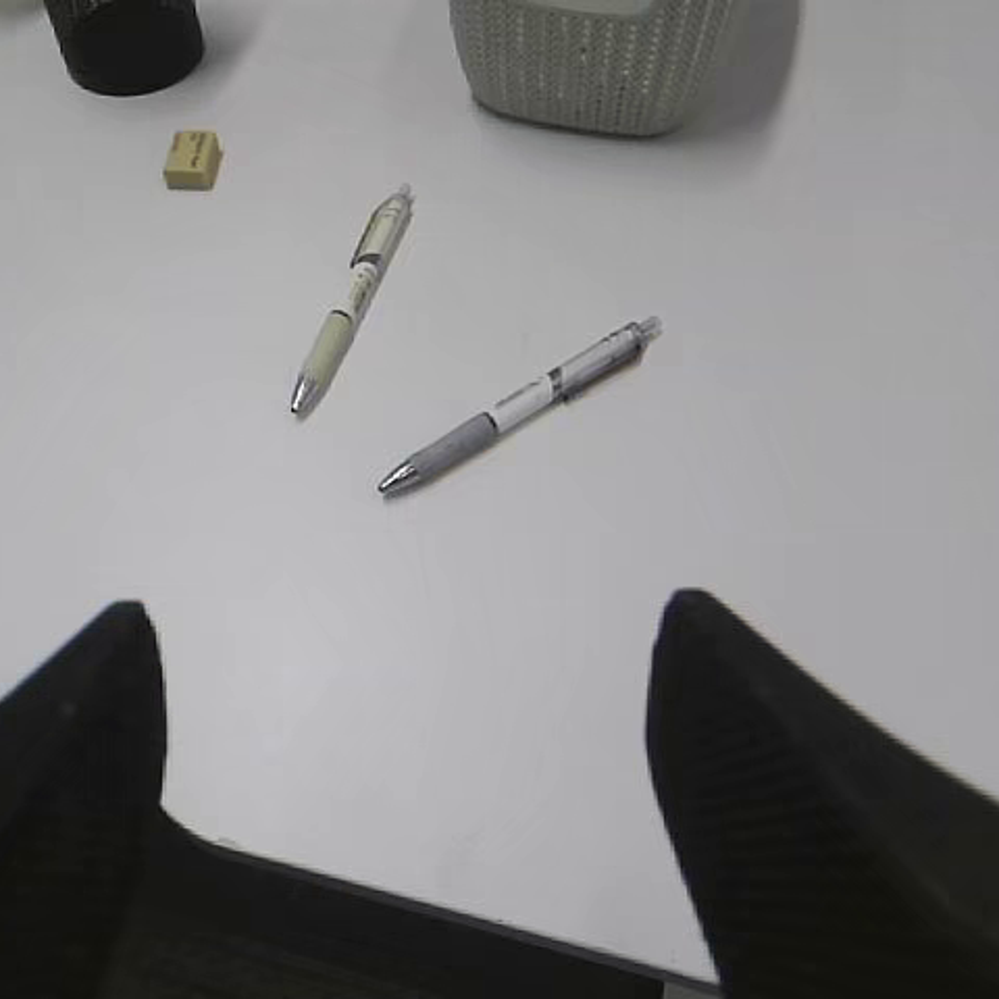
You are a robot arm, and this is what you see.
<question>Is the eraser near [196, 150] inside a full-height crop that spans from the image's right edge to the gripper?
Options: no | yes</question>
<answer>no</answer>
<question>If the eraser slid sideways at a constant speed, which way, left or right, would get it out of the photo later?
Options: left | right</question>
<answer>right</answer>
